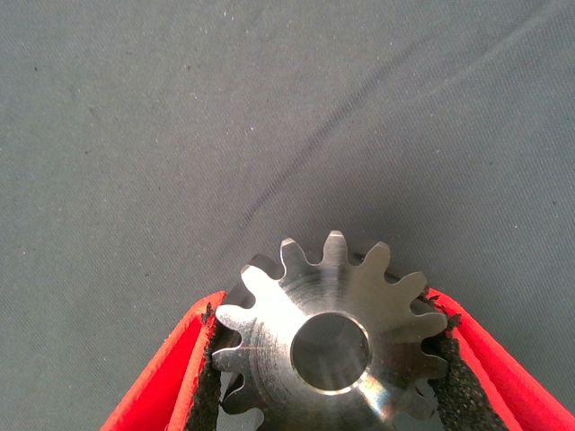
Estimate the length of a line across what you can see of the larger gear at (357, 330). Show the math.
Actual size ≈ 4.3 cm
Edge pixels: (234, 330), (441, 330)
Size in pixels = 441 - 234 = 207 px
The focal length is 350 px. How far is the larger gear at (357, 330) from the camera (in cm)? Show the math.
Distance = focal length · actual size / size in pixels = 350 · 4.3 / 207 = 7.3 cm
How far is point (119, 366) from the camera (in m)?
0.15
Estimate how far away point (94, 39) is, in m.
0.13
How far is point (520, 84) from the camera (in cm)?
13.3
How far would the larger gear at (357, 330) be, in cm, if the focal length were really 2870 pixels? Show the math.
Distance = focal length · actual size / size in pixels = 2870 · 4.3 / 207 = 59.6 cm
